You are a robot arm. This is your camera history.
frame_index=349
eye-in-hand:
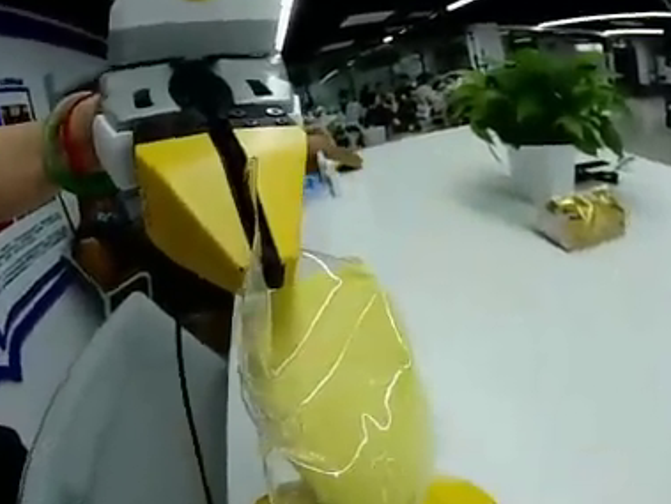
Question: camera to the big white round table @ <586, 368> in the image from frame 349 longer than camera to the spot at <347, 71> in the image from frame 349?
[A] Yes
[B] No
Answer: [B]

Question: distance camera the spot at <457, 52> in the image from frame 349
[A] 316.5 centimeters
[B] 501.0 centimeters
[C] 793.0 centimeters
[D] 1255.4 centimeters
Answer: [B]

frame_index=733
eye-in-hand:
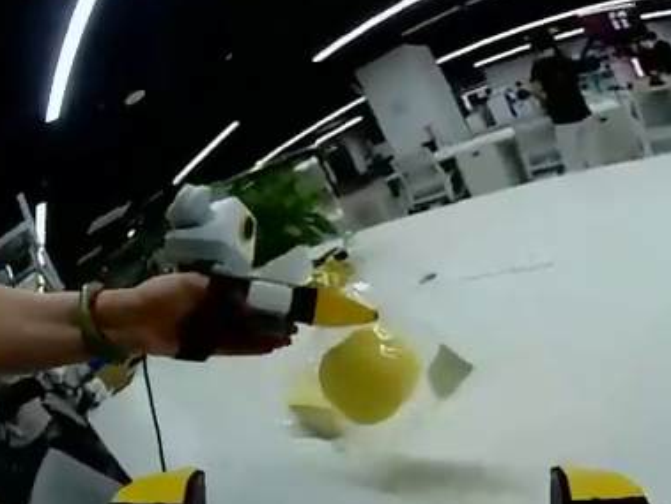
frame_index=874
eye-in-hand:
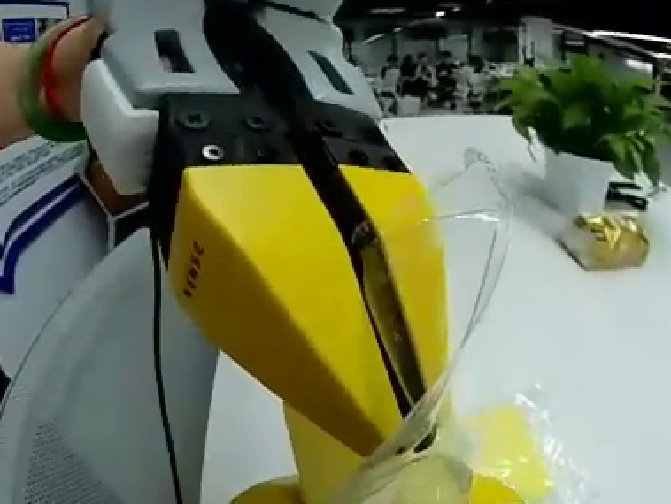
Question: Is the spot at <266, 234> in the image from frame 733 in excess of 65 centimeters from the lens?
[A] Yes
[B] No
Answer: [A]

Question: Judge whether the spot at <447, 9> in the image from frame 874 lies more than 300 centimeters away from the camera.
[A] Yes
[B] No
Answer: [A]

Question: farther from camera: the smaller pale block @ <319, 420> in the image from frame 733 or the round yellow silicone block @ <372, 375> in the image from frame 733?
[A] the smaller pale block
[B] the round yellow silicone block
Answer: [A]

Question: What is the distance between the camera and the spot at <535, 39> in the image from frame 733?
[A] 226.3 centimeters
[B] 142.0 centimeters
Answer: [A]

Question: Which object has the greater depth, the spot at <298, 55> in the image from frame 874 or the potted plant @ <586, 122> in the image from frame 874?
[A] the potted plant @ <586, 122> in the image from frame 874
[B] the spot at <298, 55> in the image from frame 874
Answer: [A]

